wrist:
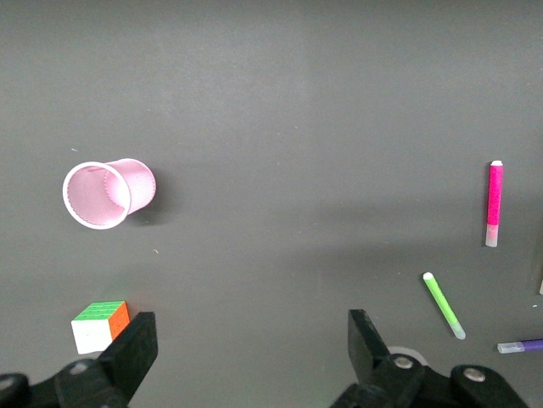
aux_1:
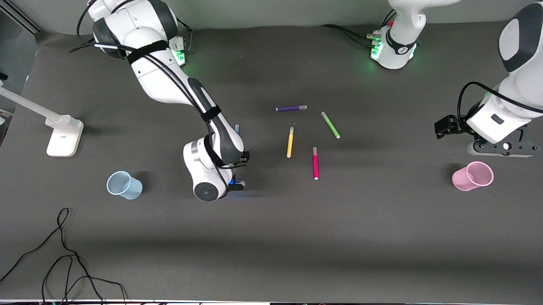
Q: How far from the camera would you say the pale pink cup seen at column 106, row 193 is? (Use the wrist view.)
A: 19.9 inches
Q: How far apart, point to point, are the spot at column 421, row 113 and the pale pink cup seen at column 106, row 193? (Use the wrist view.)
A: 19.3 inches
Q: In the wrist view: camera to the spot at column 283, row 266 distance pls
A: 21.2 inches
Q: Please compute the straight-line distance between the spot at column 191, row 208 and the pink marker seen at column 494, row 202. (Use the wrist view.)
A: 18.3 inches
